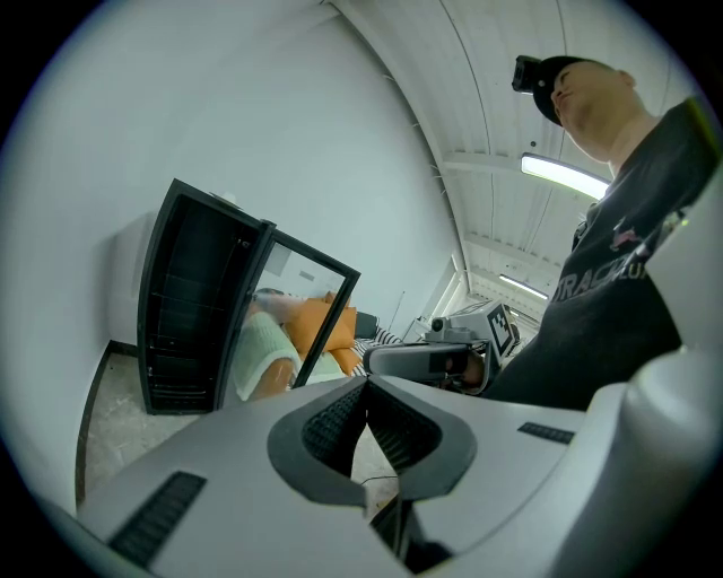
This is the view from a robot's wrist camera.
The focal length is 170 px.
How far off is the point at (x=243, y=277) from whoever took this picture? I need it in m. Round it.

approximately 0.55 m

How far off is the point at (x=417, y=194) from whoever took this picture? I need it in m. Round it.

approximately 1.92 m

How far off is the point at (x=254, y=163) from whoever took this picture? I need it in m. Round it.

approximately 0.77 m

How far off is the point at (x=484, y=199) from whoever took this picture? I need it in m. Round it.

approximately 2.24 m

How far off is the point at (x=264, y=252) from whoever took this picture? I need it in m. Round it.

approximately 0.56 m

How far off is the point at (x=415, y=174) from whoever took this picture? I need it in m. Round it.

approximately 1.77 m

